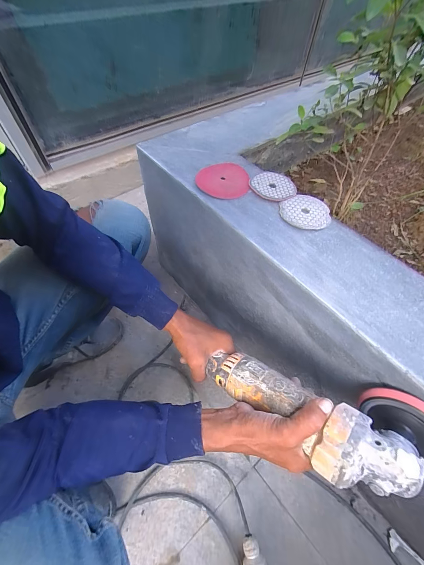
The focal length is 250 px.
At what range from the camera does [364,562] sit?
0.471 m

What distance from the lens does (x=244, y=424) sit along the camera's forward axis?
0.295 meters

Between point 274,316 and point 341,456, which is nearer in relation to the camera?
point 341,456

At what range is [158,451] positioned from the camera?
0.298 m

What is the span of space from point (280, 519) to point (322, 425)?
15.82 inches

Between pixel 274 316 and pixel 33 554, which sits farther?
pixel 274 316

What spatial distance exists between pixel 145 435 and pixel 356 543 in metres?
0.521

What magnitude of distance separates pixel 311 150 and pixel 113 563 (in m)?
0.825

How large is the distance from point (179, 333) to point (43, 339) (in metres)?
0.239

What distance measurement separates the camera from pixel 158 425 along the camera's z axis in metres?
0.307

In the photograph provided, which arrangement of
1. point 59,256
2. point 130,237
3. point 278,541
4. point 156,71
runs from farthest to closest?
point 156,71 > point 278,541 > point 130,237 > point 59,256

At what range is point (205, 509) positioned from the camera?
1.647 feet

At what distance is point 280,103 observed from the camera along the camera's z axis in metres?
0.624

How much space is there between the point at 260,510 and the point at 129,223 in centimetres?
62.5

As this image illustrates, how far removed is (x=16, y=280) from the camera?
0.409 metres

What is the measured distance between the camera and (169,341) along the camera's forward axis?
2.275 feet

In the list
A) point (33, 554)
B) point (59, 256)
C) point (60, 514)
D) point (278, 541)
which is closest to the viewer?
point (33, 554)

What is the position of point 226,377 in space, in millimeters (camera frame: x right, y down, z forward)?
(21, 137, 360)

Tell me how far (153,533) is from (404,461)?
0.494 metres

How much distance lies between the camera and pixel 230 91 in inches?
42.02

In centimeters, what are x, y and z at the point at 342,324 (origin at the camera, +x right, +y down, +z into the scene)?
(16.5, 5.3, 31.4)

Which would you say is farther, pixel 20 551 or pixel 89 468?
pixel 89 468

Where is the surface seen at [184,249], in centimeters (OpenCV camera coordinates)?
(-6.5, -7.9, 58.9)
